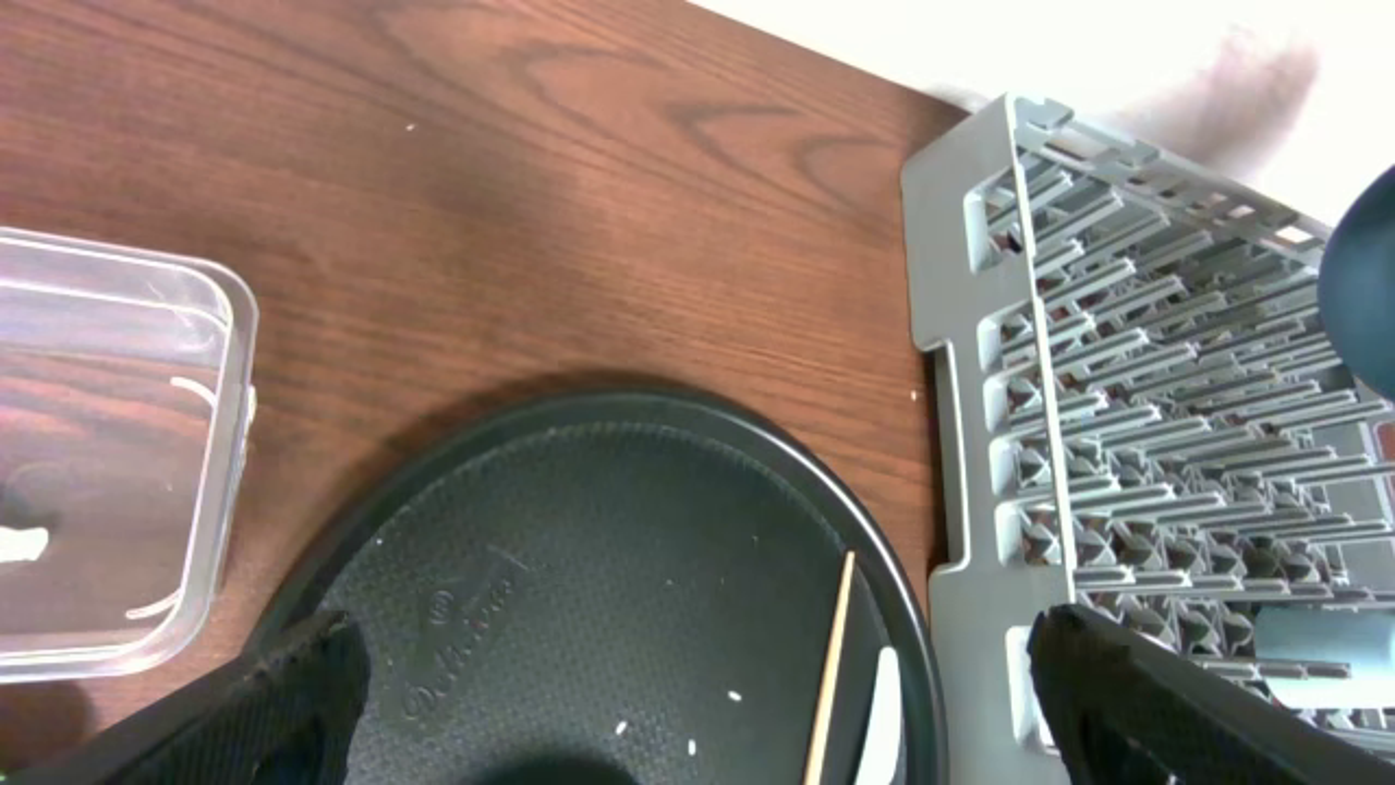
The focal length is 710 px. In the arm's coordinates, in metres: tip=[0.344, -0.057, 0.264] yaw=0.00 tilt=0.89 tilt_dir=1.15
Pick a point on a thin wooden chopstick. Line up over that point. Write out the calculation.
Thin wooden chopstick: pixel (851, 559)
Spot straight below the gripper: (437, 635)
Error right in the picture ~ 0.230 m
Error up in the picture ~ 0.046 m
Picture right, in the arm's axes = (cos(yaw), sin(yaw)) = (cos(0.00), sin(0.00)) = (1.000, 0.000)
Picture up, in the arm's axes = (-sin(yaw), cos(yaw)) = (0.000, 1.000)
Move = error right * picture right + error up * picture up = 0.230 * (1.000, 0.000) + 0.046 * (0.000, 1.000) = (0.230, 0.046) m
New position = tip + move = (0.344, -0.057) + (0.230, 0.046) = (0.574, -0.011) m
Length of the move = sqrt(0.230**2 + 0.046**2) = 0.235 m
Lined up to begin with (within 0.02 m)? 0.235 >= 0.02, so no
